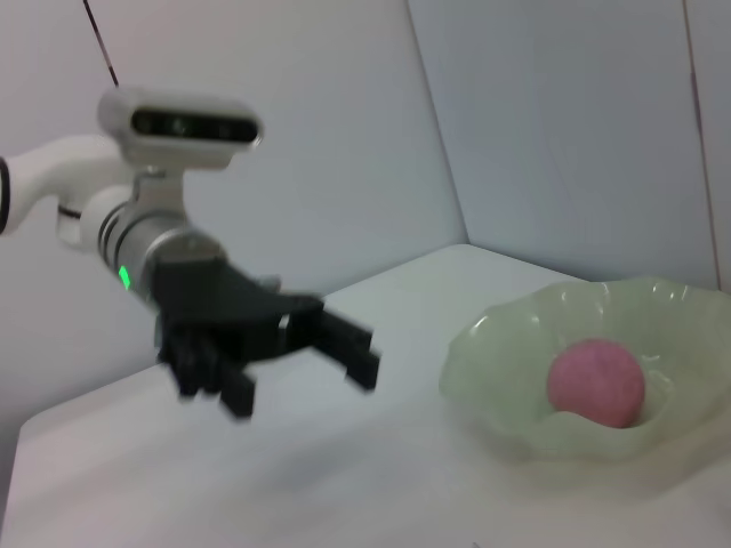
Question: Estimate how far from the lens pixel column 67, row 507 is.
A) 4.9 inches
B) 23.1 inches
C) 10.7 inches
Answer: B) 23.1 inches

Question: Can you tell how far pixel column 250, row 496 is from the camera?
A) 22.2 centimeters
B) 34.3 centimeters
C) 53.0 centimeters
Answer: C) 53.0 centimeters

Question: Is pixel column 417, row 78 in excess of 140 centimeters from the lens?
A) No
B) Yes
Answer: A) No

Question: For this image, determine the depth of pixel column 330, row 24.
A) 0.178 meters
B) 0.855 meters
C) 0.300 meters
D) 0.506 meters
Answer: B) 0.855 meters

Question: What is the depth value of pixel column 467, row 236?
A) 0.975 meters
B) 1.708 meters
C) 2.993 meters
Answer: A) 0.975 meters

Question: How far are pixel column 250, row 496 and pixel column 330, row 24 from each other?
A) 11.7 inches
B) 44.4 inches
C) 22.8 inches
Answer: C) 22.8 inches

